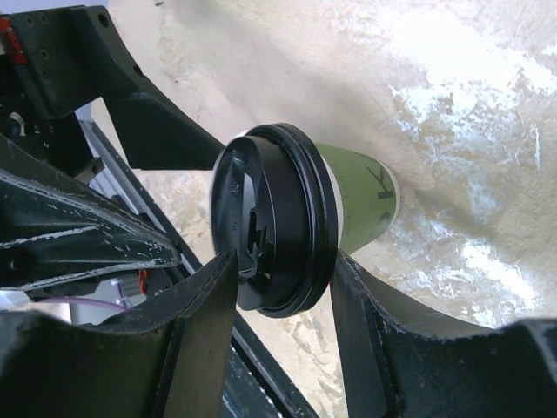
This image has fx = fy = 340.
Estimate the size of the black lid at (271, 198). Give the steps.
Physical size ~ 8.9 cm
Endpoints: (264, 125), (283, 316)
Apparent size = sqrt((283 - 264)**2 + (316 - 125)**2) = 192 px
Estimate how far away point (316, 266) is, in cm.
14.0
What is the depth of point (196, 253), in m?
0.418
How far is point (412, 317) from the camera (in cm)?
7.4
